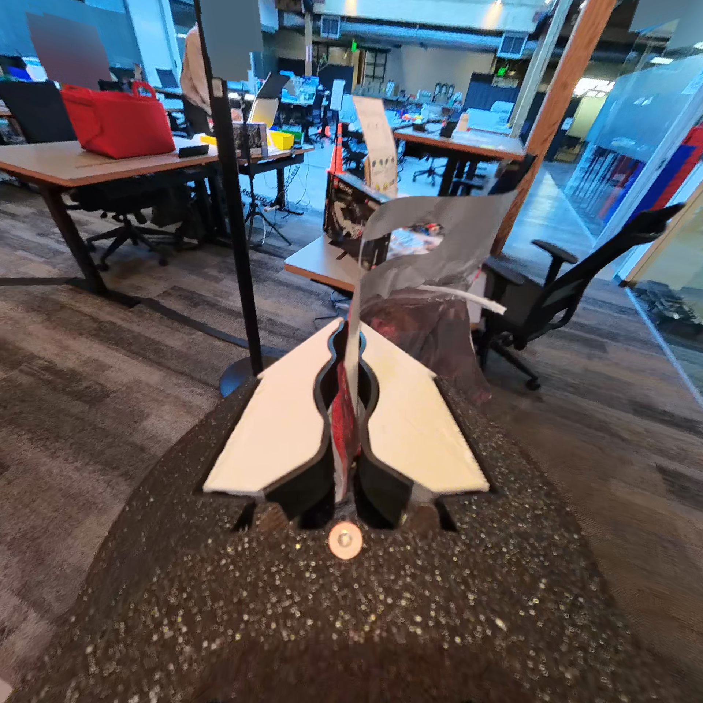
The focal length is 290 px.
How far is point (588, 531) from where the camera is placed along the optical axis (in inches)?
46.02

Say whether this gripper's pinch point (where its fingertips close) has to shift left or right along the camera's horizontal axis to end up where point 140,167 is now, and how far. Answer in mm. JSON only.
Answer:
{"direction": "left", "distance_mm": 1110}

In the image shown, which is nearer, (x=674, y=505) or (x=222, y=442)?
(x=222, y=442)

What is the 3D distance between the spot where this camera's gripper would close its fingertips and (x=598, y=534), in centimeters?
159.2

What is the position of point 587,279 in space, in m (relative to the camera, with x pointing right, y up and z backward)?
(1.125, 0.345, -1.408)

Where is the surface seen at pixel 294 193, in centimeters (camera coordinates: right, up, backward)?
(-77.5, 215.8, -403.9)

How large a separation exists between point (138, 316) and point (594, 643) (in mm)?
2241

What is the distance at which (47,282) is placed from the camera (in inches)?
78.13

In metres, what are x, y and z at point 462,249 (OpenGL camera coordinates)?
(0.058, 0.053, -0.154)

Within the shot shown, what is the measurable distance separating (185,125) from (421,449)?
3353 millimetres

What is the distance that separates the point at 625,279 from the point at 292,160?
3.500 metres

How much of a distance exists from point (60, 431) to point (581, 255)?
477.9cm

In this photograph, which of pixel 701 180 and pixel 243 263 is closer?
pixel 243 263

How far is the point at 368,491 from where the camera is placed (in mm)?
77

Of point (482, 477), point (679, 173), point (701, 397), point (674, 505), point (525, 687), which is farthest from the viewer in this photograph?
point (679, 173)

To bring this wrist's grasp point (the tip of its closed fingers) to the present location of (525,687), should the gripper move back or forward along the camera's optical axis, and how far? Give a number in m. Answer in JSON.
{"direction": "back", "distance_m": 0.115}

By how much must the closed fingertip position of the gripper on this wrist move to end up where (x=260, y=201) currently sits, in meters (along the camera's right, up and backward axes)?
(-1.081, 1.771, -3.353)

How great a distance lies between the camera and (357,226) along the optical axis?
3.805 ft

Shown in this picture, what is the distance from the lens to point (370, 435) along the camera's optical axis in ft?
0.248

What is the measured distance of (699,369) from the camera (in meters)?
2.046

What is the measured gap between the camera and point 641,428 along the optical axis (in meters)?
1.600

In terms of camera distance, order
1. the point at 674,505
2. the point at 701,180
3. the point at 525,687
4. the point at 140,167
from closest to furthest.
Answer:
the point at 525,687, the point at 674,505, the point at 140,167, the point at 701,180

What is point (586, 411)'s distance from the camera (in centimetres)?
165.3

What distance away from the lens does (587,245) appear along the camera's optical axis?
149.91 inches

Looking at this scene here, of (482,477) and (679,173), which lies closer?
(482,477)

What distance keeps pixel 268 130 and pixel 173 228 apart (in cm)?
123.8

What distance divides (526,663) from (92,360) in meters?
2.016
